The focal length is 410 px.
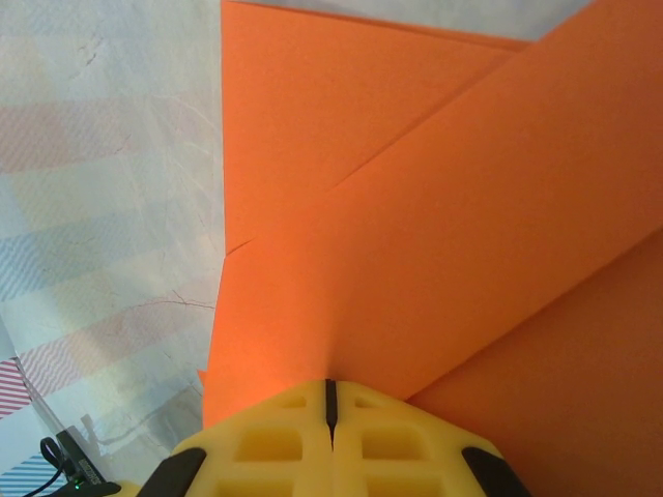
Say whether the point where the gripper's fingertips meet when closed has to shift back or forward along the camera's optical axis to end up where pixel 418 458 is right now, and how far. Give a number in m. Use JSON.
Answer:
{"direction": "back", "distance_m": 0.025}

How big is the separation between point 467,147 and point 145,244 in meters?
0.119

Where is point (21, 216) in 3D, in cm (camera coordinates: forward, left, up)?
(25.8, 19.6, 2.1)

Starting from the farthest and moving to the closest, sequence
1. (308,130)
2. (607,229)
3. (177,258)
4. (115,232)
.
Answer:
(115,232) > (177,258) > (308,130) > (607,229)

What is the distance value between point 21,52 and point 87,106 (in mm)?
57

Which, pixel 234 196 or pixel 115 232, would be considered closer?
pixel 234 196

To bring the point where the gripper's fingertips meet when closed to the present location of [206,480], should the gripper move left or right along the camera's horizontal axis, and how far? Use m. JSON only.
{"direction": "left", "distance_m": 0.018}

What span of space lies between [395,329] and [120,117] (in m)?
0.104

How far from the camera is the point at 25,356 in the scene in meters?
0.499

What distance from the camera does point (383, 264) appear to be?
7.2 cm

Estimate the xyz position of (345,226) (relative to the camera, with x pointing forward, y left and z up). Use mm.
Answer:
(75, -3, 4)

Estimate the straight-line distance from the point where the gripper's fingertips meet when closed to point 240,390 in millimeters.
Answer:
41

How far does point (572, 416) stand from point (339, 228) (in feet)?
0.156

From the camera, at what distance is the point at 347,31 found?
0.204ft

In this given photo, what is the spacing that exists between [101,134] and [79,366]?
0.223 metres

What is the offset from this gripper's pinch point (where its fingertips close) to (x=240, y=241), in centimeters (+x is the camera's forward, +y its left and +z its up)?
(0.6, 2.2, 3.7)

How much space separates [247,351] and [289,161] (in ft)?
0.191

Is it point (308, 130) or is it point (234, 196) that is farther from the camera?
point (234, 196)

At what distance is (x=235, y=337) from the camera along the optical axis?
0.377 feet

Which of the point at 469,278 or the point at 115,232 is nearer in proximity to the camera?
the point at 469,278

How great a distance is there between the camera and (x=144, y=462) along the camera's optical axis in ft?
0.826

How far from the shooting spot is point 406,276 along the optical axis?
0.070 meters

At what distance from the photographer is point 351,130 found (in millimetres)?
68

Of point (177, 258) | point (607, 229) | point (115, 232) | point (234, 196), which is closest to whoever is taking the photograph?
point (607, 229)

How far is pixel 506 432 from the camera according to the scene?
0.219 ft

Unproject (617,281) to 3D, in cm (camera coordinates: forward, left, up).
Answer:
(5.1, -3.7, -0.4)

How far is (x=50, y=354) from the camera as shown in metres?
0.362
